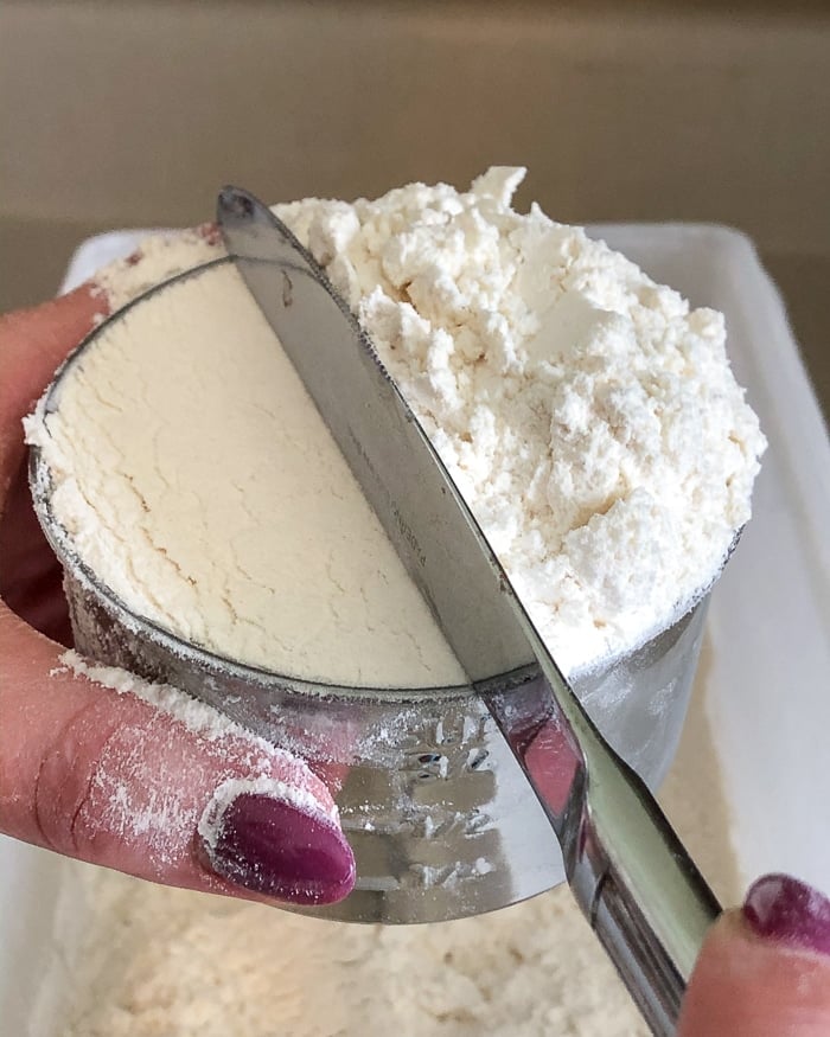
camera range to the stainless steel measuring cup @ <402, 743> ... 18.5cm
